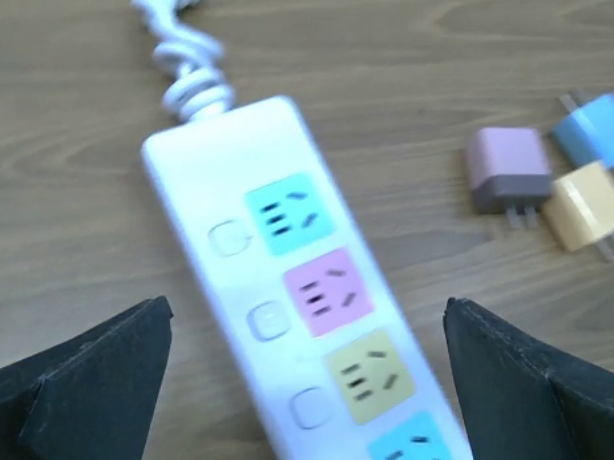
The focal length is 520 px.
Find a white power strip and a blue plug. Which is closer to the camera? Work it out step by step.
White power strip: at (367, 438), depth ≈ 22.5 cm
Blue plug: at (597, 130), depth ≈ 32.0 cm
Comparison: 22.5 < 32.0
Closer: white power strip
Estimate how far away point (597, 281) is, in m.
0.319
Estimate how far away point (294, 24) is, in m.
0.318
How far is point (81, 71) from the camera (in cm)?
27.3
